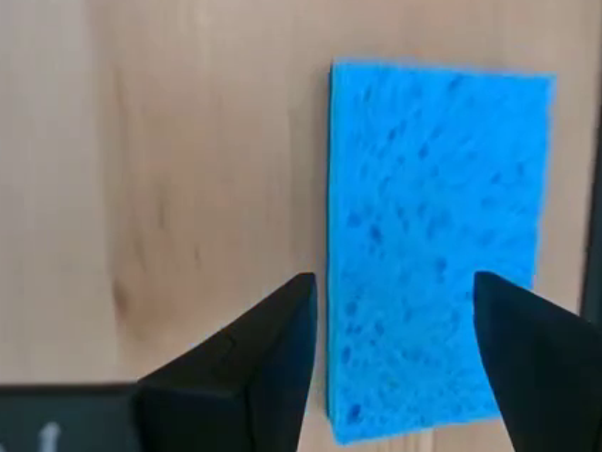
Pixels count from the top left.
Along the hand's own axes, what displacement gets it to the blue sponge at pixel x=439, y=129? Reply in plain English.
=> Reaching the blue sponge means the fingers travel 1.3 centimetres to the right, 3.5 centimetres up and 3.0 centimetres forward.
